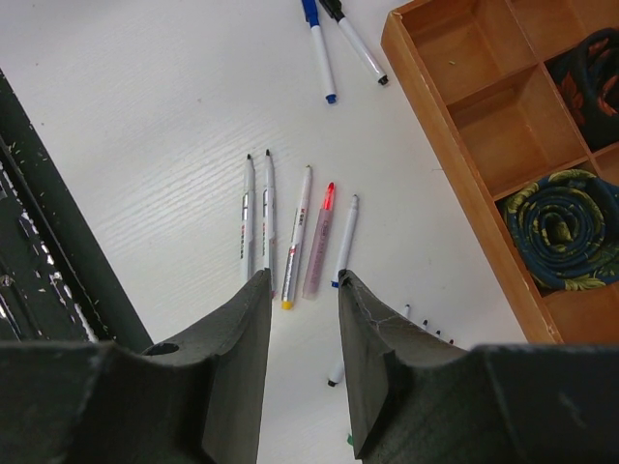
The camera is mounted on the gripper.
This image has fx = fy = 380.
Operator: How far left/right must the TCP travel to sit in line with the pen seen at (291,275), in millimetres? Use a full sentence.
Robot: Lining my fingers up with the pen seen at (291,275) takes a sideways move of 13 millimetres to the left.
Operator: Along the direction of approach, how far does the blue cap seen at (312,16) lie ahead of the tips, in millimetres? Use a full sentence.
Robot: To be level with the blue cap seen at (312,16), the gripper must still advance 287 millimetres.
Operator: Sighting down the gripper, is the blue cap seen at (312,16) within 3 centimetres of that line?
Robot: yes
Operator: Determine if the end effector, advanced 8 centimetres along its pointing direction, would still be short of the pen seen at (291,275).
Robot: yes
